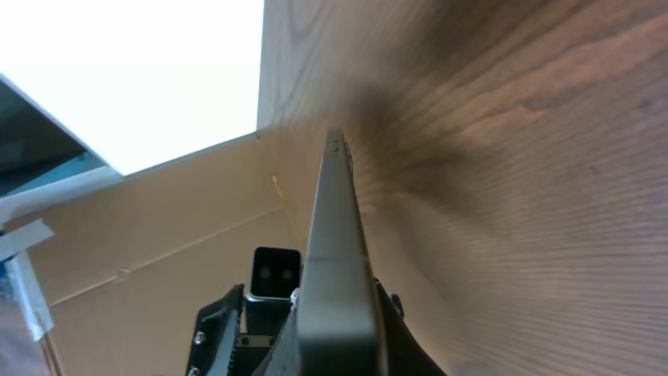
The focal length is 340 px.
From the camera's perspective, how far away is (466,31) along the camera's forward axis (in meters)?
0.202

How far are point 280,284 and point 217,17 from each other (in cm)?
39.9

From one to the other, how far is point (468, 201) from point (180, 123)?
64.8cm

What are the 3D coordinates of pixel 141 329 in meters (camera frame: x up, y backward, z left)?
(-0.317, -0.743, 0.419)

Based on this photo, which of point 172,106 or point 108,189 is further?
point 108,189

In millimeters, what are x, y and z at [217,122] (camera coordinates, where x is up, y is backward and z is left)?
(147, -784, 262)

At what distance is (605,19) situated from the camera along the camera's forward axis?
139mm

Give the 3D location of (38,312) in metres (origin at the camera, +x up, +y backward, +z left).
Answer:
(-0.267, -0.707, 0.617)

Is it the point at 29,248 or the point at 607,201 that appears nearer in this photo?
the point at 607,201

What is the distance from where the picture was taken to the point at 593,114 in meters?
0.157

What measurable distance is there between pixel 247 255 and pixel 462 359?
0.588 meters

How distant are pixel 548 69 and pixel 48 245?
3.108 ft

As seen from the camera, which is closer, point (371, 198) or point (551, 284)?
point (551, 284)

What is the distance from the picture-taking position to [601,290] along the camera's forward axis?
0.613ft

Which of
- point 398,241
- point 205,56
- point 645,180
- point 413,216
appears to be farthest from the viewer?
point 205,56

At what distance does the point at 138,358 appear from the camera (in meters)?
0.729

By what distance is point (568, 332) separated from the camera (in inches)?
8.60

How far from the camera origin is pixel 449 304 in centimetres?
34.1

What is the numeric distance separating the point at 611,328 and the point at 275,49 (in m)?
0.516

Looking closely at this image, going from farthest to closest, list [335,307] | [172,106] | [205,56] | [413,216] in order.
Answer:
[172,106] → [205,56] → [413,216] → [335,307]

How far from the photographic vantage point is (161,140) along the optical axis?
75.9cm

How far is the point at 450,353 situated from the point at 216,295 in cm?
58.6

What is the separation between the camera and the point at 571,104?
16.4cm
